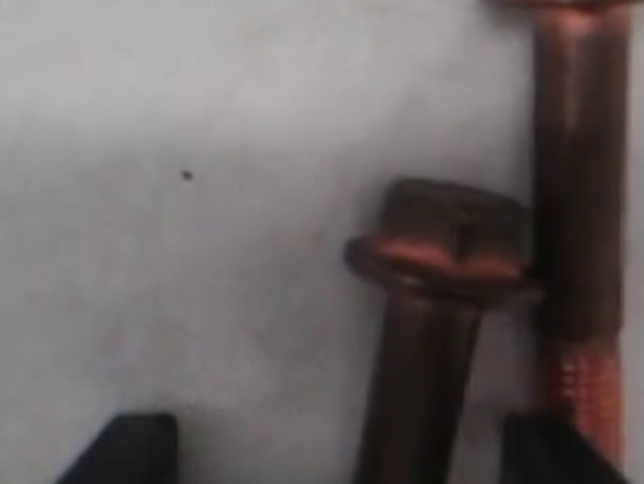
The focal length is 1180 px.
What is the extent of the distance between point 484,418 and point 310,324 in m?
0.023

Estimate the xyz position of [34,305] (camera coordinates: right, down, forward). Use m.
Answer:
(-0.030, 0.007, 0.126)

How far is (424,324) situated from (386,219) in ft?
0.039

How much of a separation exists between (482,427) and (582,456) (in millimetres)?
33

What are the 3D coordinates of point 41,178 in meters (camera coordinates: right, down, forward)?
(-0.029, -0.007, 0.123)

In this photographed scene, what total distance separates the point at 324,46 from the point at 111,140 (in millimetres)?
25

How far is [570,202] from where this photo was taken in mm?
127

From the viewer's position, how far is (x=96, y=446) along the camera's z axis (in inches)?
4.22

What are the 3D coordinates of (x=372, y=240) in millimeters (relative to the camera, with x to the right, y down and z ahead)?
(5, 0, 124)

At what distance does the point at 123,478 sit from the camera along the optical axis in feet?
0.329

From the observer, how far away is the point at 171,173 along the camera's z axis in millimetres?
127

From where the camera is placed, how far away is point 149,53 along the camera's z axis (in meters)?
0.124

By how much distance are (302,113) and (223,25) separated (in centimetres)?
1.3

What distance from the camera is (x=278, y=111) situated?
129 mm

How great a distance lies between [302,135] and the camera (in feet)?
0.426

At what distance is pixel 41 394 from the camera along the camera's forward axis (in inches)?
5.02

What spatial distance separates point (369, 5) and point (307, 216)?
0.024 metres

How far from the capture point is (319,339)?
0.135m
